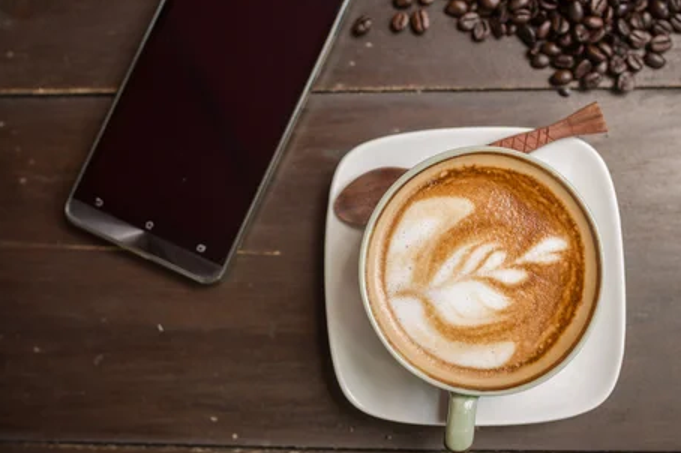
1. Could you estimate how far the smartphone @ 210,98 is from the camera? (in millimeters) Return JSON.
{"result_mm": 576}
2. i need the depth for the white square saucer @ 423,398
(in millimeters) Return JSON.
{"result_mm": 539}
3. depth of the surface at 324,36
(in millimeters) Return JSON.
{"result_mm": 567}
